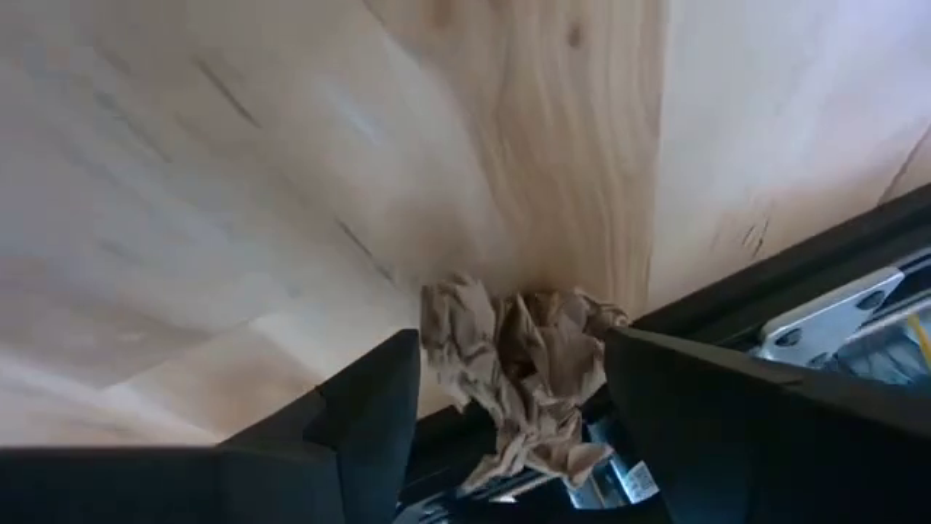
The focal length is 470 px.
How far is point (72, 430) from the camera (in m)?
0.111
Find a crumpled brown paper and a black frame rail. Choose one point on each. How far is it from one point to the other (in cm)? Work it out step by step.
Crumpled brown paper: at (508, 363), depth: about 11.3 cm
Black frame rail: at (815, 277), depth: about 16.2 cm
Difference in the image plane: about 11.3 cm
Depth difference = 16.2 - 11.3 = 4.9 cm
Total distance = sqrt(difference in the image plane^2 + depth difference^2) = sqrt(11.3^2 + 4.9^2) = 12.3 cm
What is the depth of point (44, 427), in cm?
10.6
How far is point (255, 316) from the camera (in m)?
0.104
